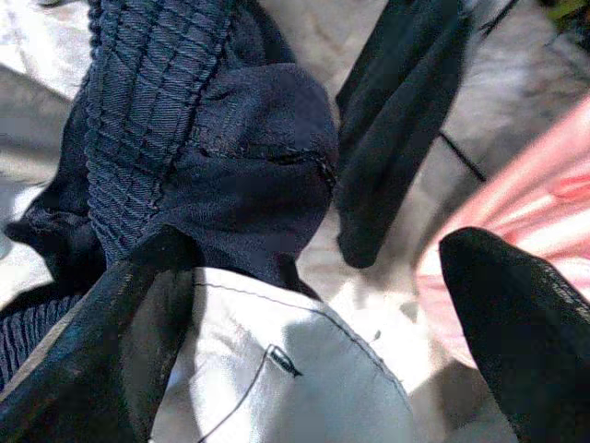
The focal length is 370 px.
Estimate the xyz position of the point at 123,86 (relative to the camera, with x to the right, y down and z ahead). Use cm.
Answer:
(-4.7, -3.5, 10.0)

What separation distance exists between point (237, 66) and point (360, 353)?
0.09 m

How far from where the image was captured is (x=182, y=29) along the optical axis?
0.10 metres

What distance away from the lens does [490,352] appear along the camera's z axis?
0.08 m

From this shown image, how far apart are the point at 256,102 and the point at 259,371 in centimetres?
7.1

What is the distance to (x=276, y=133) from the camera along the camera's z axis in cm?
10.8

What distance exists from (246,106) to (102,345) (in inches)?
2.77

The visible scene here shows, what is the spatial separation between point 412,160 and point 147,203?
44.5cm

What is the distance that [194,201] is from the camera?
10.0 centimetres

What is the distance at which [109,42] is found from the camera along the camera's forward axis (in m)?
0.10

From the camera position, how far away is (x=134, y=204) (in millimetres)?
112

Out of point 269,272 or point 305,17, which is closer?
point 269,272

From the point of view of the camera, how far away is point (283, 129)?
0.11 m

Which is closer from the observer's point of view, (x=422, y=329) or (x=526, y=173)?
(x=526, y=173)

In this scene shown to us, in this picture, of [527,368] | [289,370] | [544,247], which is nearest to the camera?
[527,368]

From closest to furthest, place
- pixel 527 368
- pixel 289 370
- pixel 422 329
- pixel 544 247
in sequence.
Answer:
pixel 527 368 < pixel 289 370 < pixel 544 247 < pixel 422 329

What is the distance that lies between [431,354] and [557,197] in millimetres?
460

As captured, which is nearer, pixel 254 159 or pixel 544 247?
pixel 254 159

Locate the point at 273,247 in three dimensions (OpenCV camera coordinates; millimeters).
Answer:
(-6, 9, 106)

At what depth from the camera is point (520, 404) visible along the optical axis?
72mm

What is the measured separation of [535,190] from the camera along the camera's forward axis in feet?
1.55

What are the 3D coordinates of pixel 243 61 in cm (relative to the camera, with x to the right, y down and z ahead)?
(-1.5, -4.4, 10.6)

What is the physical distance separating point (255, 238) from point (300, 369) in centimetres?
3.6
